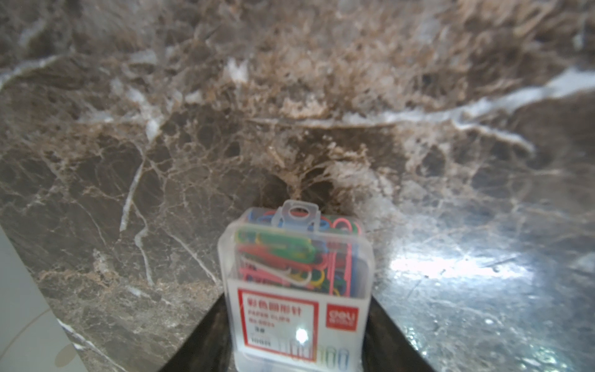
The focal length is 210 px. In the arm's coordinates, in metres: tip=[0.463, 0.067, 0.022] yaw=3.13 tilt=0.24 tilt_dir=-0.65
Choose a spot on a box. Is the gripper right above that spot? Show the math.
Box: at (304, 324)
Where the gripper would land: (295, 303)
Error right in the picture ≈ 0.008 m
Error up in the picture ≈ 0.013 m, after correcting for the viewing angle (in raw pixels, the point is below the landing spot)
Picture right, in the arm's axes = (cos(yaw), sin(yaw)) = (cos(3.13), sin(3.13)) = (-1.000, 0.012)
Picture up, in the arm's axes = (-sin(yaw), cos(yaw)) = (-0.012, -1.000)
Move = error right · picture right + error up · picture up = 0.008 · (-1.000, 0.012) + 0.013 · (-0.012, -1.000) = (-0.008, -0.013) m
Target = tip + move = (0.463, 0.067) + (-0.008, -0.013) = (0.455, 0.054) m
Distance to move = √((-0.008)² + (-0.013)²) = 0.015 m
Lined up (within 0.02 m)? 0.015 < 0.02, so yes
